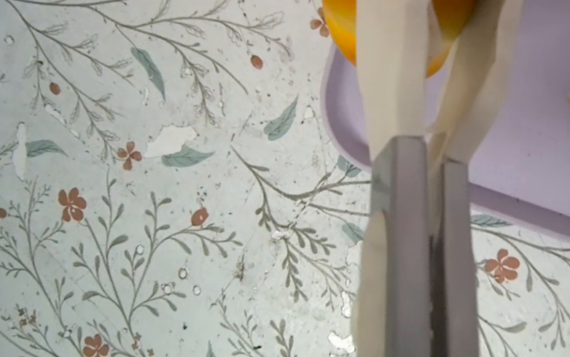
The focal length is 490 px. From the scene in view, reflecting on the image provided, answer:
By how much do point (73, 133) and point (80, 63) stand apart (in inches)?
1.50

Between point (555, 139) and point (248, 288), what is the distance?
173mm

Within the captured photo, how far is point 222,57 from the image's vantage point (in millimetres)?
281

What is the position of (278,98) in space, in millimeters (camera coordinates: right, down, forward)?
(-1, -40, 267)

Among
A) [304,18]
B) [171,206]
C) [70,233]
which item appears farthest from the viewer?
[70,233]

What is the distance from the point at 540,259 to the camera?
209 millimetres

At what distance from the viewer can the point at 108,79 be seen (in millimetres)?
314

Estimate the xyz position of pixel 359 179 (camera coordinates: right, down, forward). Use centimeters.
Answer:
(3.9, 0.1, 24.8)

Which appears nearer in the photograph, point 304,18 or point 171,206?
point 304,18

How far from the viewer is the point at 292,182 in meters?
0.265

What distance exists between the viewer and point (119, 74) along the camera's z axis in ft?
1.020

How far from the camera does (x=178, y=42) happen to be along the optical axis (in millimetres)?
293

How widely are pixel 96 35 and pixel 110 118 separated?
1.80 inches

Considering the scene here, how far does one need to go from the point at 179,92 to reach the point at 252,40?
0.050 meters

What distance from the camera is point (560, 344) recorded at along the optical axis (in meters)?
0.206

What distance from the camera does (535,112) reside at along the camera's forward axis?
204 mm

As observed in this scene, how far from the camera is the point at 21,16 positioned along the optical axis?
0.340m

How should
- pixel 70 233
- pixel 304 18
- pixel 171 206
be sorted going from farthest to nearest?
pixel 70 233 → pixel 171 206 → pixel 304 18

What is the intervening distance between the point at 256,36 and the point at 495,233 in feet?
0.517

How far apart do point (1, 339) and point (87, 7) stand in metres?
0.190

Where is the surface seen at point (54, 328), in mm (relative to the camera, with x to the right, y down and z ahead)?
(-124, 80, 336)

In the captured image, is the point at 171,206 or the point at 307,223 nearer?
the point at 307,223

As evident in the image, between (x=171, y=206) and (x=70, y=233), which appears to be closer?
(x=171, y=206)
